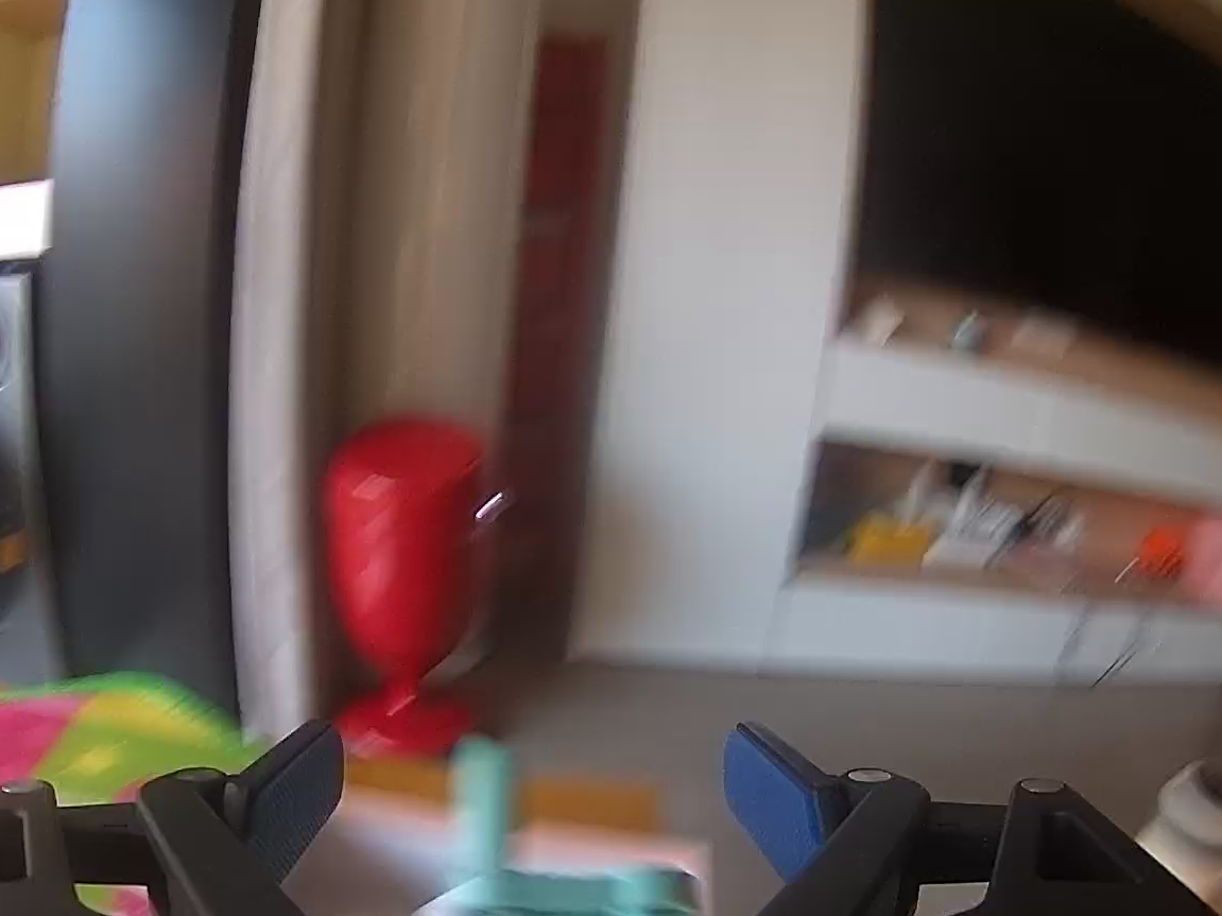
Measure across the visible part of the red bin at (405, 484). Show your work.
Actual size ≈ 23.2 cm
Edge pixels: (330, 584), (473, 590)
Size in the image = √((473 − 330)² + (590 − 584)²) = 143 px
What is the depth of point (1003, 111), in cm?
138.5
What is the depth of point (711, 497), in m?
1.639
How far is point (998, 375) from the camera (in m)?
1.531
